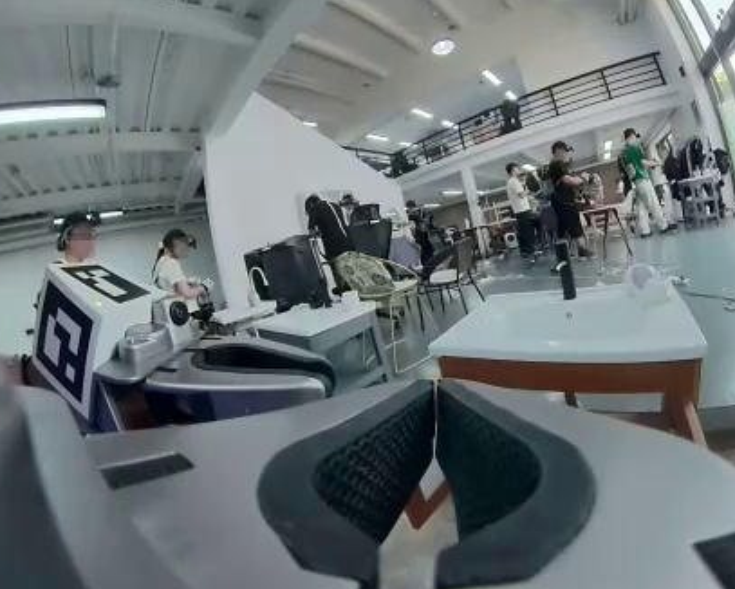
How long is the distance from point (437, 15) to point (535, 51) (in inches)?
95.69

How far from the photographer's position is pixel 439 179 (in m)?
6.450

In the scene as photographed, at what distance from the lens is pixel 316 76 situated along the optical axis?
582.6 centimetres

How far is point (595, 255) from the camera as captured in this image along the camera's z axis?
270.8cm

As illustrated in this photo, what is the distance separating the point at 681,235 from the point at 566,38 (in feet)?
15.625

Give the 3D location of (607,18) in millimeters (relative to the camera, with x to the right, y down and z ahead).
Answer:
(4386, -5343, 2279)

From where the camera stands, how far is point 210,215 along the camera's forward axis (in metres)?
2.923

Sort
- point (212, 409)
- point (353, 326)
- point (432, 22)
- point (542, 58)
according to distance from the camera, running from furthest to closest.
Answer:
point (432, 22), point (542, 58), point (353, 326), point (212, 409)

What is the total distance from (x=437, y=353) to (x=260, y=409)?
606 mm

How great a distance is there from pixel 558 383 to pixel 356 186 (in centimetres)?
521.1

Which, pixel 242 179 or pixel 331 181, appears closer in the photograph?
pixel 242 179

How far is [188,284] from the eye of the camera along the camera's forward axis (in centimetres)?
221.0

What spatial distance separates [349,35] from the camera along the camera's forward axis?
15.812 feet

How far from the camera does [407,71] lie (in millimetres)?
5840

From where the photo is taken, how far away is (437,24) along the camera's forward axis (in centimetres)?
442.9

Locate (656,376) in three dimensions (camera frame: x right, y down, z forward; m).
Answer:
(0.502, 0.180, 0.324)

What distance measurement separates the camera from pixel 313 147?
4349 millimetres

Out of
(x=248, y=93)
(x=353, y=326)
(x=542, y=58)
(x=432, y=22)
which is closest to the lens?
(x=353, y=326)

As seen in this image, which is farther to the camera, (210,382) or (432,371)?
(432,371)

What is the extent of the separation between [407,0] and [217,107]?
4940 mm

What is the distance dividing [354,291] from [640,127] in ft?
21.268

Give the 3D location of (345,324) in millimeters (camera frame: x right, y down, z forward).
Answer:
(-103, 141, 1331)

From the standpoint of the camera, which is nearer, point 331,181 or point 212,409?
point 212,409
